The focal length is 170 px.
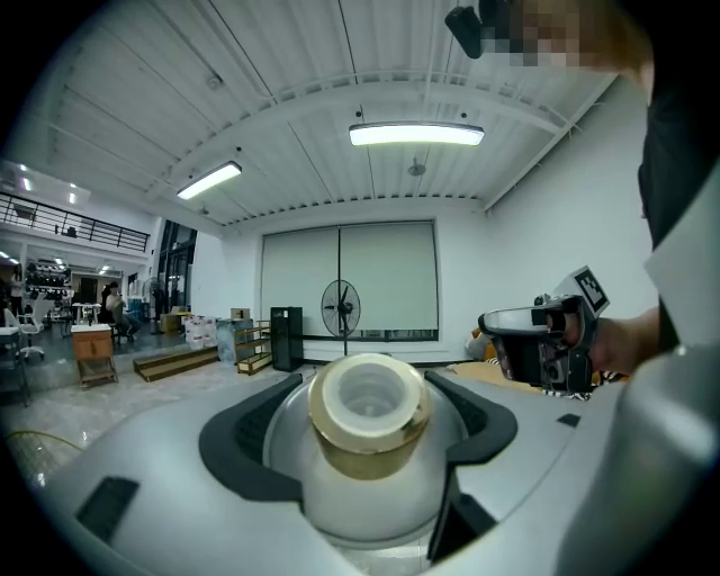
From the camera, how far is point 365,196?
2.85 meters

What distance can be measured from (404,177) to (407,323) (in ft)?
8.10

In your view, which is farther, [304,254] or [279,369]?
[304,254]

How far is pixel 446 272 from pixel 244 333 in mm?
3545

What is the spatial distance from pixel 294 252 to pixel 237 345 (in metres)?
2.12

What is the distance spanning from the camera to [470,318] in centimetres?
264.5

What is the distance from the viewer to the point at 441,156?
5.926ft

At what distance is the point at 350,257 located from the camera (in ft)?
10.64

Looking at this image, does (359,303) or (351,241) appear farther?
(351,241)

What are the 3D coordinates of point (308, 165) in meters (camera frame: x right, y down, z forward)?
(-0.732, -1.711, 2.003)

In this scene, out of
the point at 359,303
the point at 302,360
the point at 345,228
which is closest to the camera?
the point at 359,303

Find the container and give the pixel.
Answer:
(369, 449)

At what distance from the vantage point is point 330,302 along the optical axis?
257.0cm

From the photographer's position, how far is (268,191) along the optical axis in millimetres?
2474

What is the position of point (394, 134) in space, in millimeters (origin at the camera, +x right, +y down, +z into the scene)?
(288, -1371, 1185)

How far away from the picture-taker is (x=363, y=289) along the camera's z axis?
3.16 meters

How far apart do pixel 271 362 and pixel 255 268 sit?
201.1 centimetres

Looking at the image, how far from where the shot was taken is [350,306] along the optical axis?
244.6 centimetres
